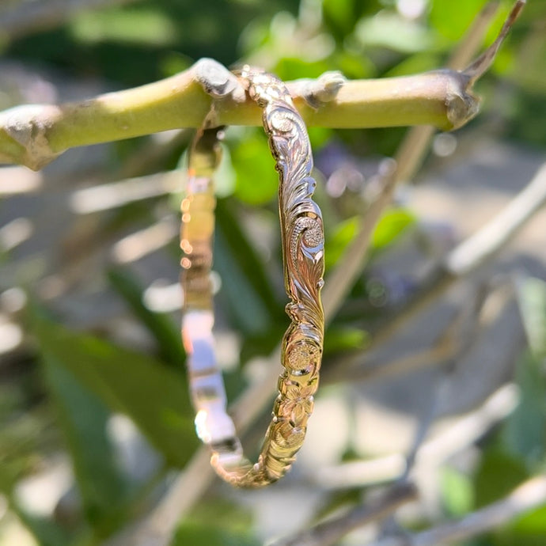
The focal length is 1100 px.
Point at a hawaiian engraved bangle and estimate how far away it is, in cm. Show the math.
Location: (297, 291)
Endpoints: (250, 484), (263, 73)
Apparent span = sqrt((263 - 250)^2 + (484 - 73)^2) = 411 px
Real span: about 6.2 cm
Distance from the camera = focal length * real span / apparent span = 1100 * 6.2 / 411 = 16.6 cm
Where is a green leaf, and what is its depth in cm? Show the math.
Location: (85, 441)
Endpoints: (51, 347), (109, 515)
Apparent span = sqrt((109 - 51)^2 + (515 - 347)^2) = 178 px
Real span: about 4.2 cm
Distance from the camera = focal length * real span / apparent span = 1100 * 4.2 / 178 = 26.0 cm
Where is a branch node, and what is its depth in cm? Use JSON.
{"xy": [319, 88], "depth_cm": 15.4}
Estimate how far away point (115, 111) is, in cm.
14.9
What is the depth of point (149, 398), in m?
0.254
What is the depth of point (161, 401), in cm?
25.5
